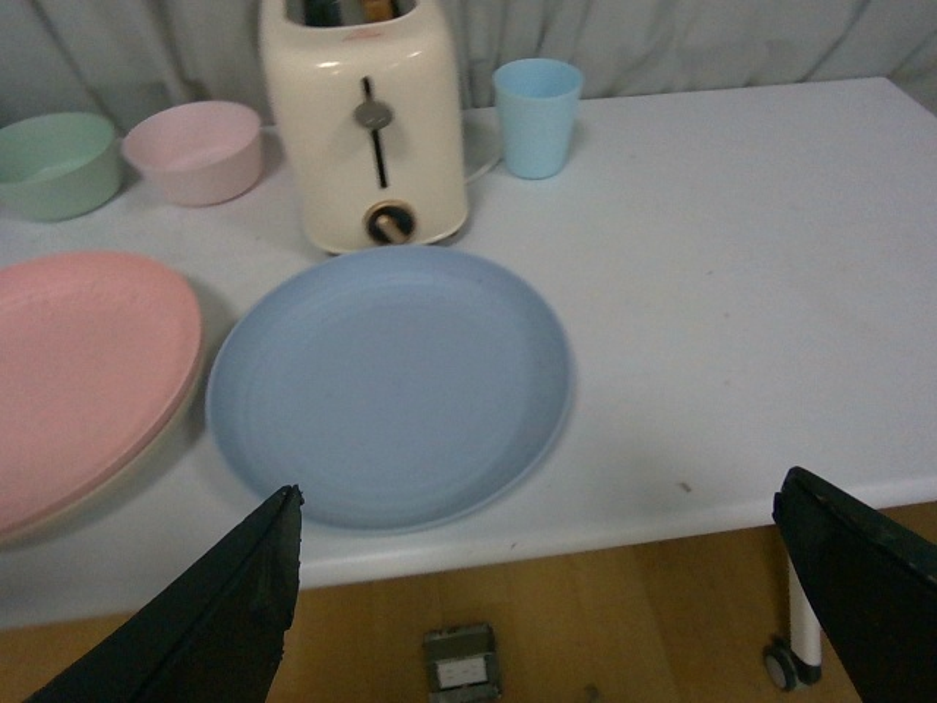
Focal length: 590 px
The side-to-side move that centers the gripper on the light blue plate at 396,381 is 5.7cm to the left.
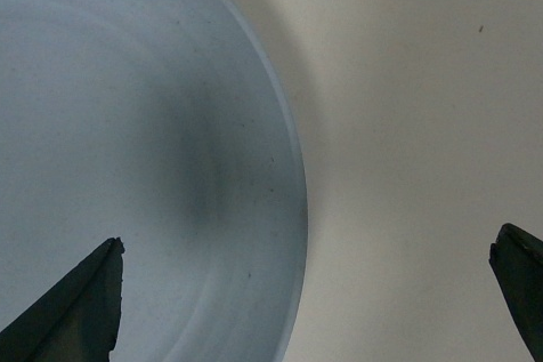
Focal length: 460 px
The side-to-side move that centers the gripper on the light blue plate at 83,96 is 7.1cm to the left.
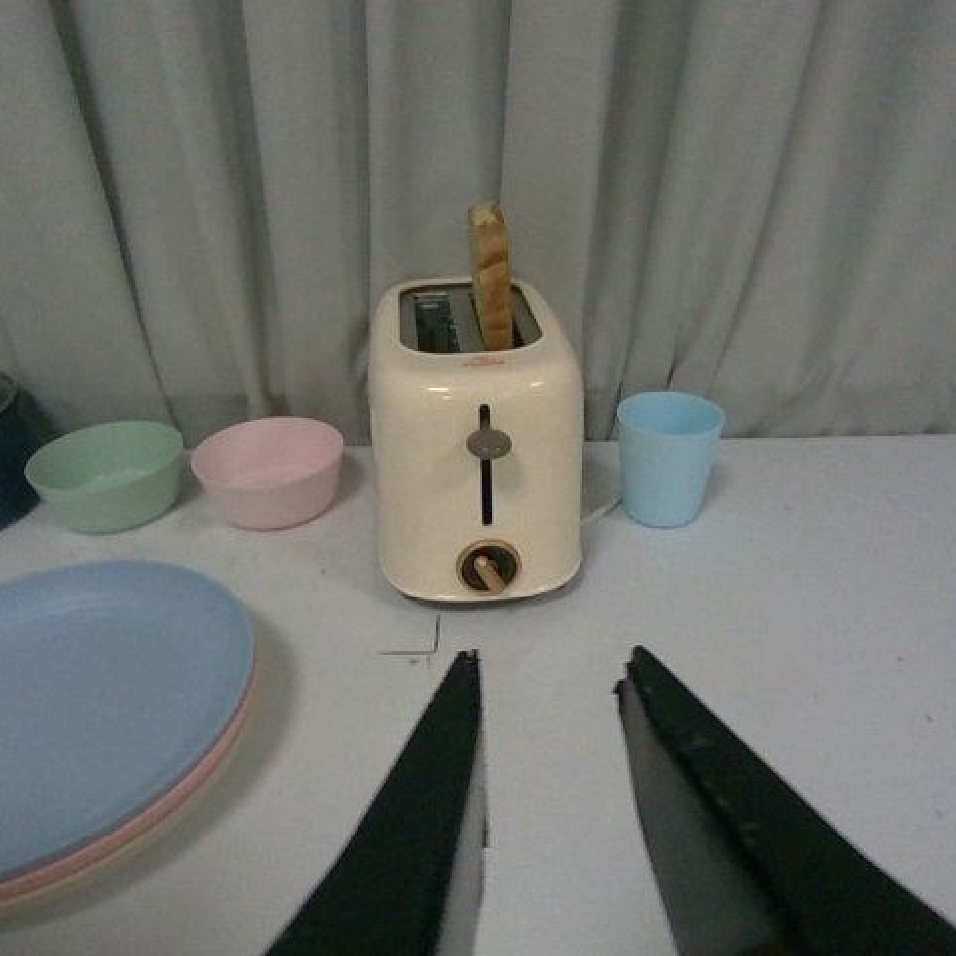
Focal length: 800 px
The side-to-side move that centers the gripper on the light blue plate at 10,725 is 25.2cm to the left.
